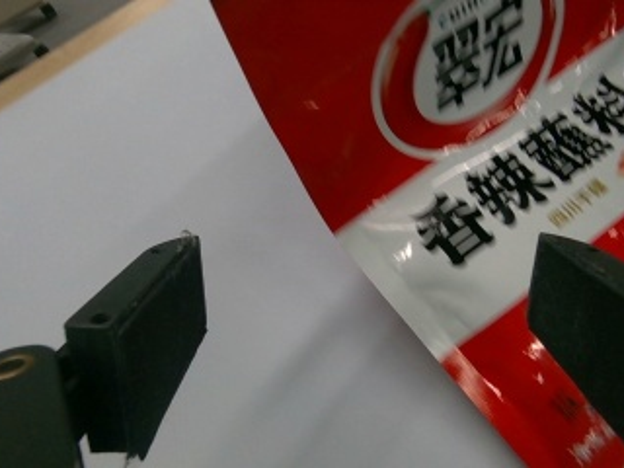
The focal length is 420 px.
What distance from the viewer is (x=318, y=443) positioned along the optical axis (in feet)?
0.530

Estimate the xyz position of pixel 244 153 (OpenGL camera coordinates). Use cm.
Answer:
(-4.1, 4.9, -25.8)

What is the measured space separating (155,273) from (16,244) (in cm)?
22.6

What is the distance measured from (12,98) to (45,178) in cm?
15.7

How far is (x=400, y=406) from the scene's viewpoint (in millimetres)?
163

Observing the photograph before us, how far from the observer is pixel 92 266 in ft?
0.759

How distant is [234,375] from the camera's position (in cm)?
18.3

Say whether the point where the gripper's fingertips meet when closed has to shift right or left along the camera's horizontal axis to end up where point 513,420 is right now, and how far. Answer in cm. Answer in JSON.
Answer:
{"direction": "right", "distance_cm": 5.9}

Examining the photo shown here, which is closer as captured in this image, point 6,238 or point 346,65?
point 346,65

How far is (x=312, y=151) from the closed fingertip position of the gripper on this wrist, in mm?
56

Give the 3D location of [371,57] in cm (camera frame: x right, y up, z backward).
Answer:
(2.1, 6.2, -14.6)

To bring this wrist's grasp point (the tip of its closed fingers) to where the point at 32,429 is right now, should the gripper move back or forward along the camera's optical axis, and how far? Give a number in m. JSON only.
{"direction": "back", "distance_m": 0.062}

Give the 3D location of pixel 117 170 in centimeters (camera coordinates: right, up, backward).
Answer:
(-12.4, 4.1, -27.1)

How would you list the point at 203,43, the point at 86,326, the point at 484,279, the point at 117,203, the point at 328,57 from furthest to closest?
the point at 203,43
the point at 117,203
the point at 484,279
the point at 328,57
the point at 86,326

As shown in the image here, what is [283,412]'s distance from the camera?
0.171m

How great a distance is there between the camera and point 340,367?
17.6cm

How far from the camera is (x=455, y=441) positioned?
0.502 ft

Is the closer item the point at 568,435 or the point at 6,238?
the point at 568,435

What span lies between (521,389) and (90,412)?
14.2 centimetres

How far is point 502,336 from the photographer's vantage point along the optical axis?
15.9cm

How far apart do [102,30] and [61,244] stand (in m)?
0.278

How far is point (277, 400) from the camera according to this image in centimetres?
17.4

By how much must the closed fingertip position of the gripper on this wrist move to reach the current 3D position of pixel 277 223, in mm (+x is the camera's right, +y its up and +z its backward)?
(-31, 12, -111)

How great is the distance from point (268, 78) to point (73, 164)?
0.209 meters

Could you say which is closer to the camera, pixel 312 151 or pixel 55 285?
pixel 312 151

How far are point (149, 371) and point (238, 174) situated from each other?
0.609 ft

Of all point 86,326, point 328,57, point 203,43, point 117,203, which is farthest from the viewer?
point 203,43
